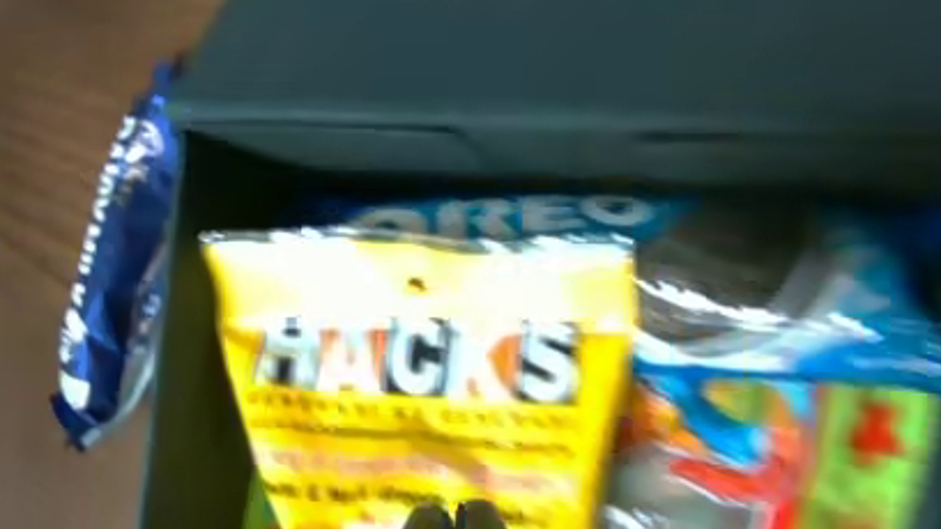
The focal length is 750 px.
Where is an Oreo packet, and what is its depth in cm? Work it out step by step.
Location: (109, 332)
Edge pixels: (91, 444), (147, 90)
Size in pixels = √((147 − 91)² + (444 − 90)²) = 358 px
True size ≈ 13.2 cm
Depth = focal length × true size ÷ size in pixels = 750 × 13.2 ÷ 358 = 27.7 cm
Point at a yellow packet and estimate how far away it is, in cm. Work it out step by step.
Location: (426, 350)
Edge pixels: (248, 433), (608, 448)
Size in pixels = √((608 − 248)² + (448 − 433)²) = 360 px
True size ≈ 9.3 cm
Depth = focal length × true size ÷ size in pixels = 750 × 9.3 ÷ 360 = 19.4 cm
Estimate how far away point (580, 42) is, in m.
0.159
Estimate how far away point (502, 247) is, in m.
0.180
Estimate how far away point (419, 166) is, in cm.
19.1
